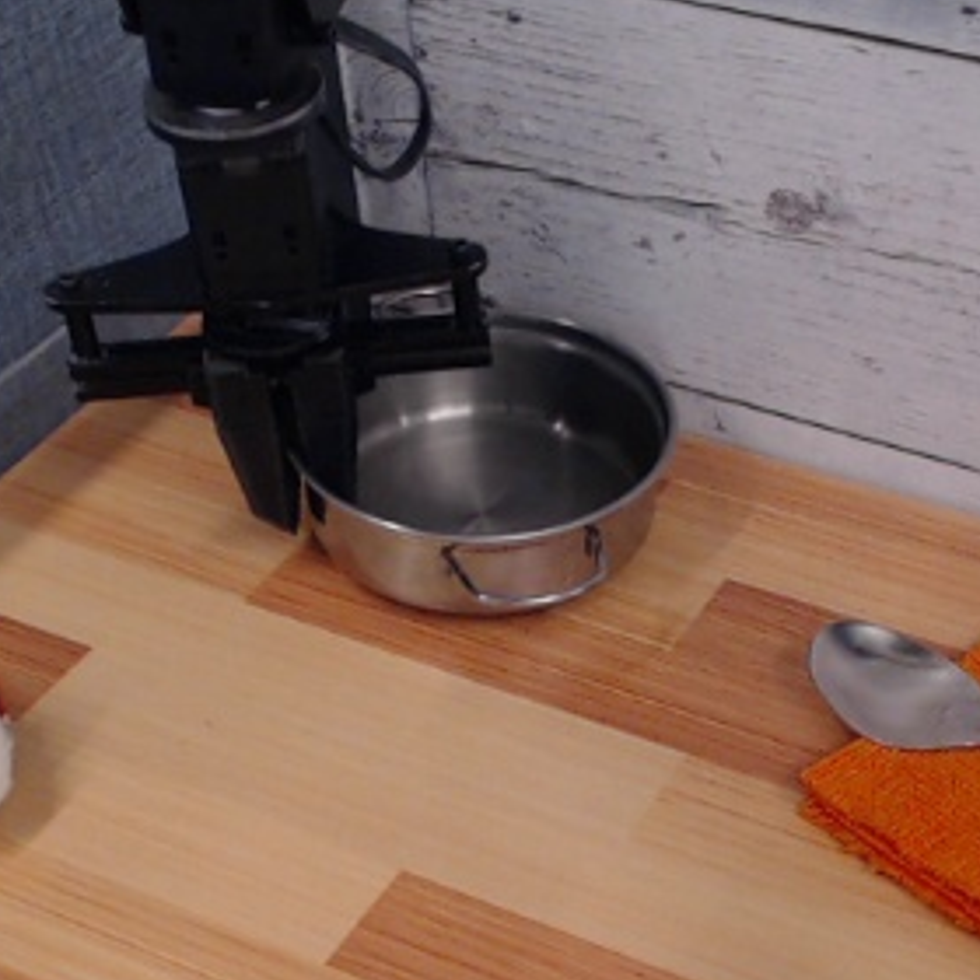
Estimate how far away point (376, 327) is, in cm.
51.8
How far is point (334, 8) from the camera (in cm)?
46.8
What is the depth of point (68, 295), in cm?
49.6
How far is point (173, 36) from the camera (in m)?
0.451
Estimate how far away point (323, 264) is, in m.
0.504
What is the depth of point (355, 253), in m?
0.508
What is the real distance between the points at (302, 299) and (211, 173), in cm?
3.7
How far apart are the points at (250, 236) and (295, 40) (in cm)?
4.5
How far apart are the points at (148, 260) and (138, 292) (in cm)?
1.4
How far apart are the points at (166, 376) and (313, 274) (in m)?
0.049
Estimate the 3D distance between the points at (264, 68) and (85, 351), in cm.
9.1
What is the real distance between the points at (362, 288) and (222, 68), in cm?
6.2
